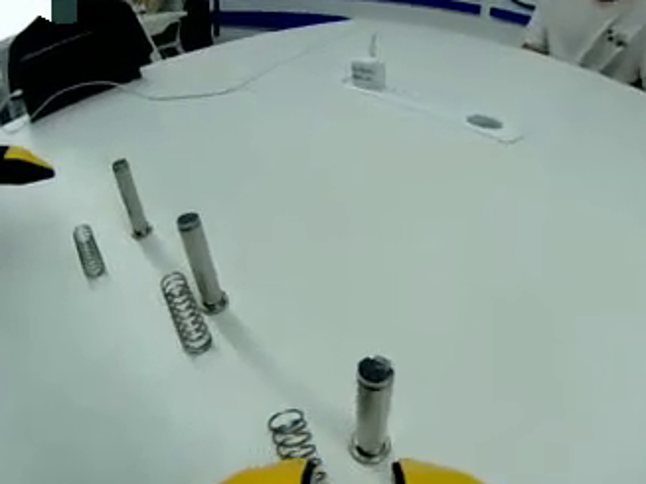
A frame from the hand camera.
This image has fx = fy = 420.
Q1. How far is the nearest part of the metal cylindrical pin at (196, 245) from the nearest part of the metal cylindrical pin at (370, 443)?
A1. about 10.3 cm

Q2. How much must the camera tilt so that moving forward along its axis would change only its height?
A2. about 52°

